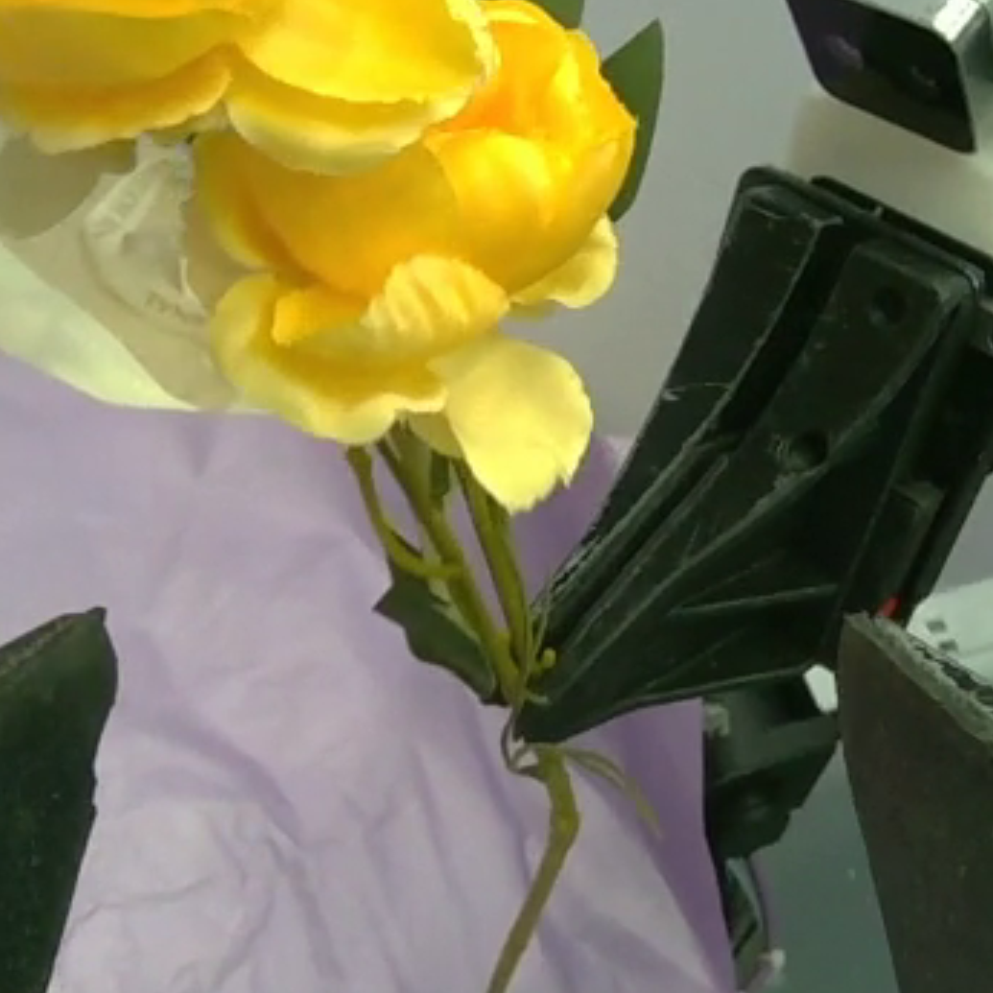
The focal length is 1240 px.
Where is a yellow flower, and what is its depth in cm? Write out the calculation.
Position in the image: (456, 237)
Edges: (199, 207), (615, 268)
Apparent span = √((615 − 199)² + (268 − 207)²) = 420 px
Actual span ≈ 5.1 cm
Depth = focal length × actual span / apparent span = 1240 × 5.1 / 420 = 15.1 cm
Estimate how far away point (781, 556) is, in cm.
26.6
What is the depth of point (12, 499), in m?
0.53
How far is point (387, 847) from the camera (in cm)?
49.2
